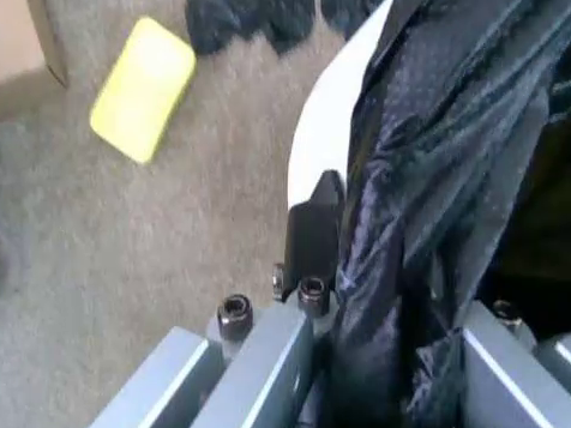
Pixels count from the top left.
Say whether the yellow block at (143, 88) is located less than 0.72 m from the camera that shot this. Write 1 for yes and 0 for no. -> 1
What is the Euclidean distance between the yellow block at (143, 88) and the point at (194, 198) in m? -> roughly 0.105 m
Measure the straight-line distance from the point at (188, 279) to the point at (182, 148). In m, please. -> roughly 0.112 m
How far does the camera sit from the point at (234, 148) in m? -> roughly 0.461 m
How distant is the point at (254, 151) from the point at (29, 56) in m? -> roughly 0.232 m
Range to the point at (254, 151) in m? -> roughly 0.464 m
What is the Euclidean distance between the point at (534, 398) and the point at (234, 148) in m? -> roughly 0.418 m
